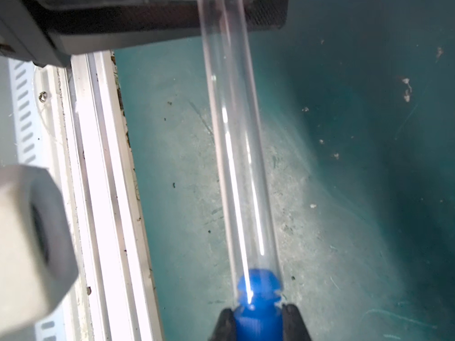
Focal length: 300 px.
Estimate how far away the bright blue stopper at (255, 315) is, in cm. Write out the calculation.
Actual size ≈ 1.4 cm
Endpoints: (234, 317), (281, 314)
Size in the image = sqrt((281 - 234)^2 + (317 - 314)^2) = 47 px
Distance from the camera = focal length * actual size / size in the image = 300 * 1.4 / 47 = 8.9 cm
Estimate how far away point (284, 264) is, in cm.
18.6
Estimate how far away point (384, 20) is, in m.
0.177
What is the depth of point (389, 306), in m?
0.161
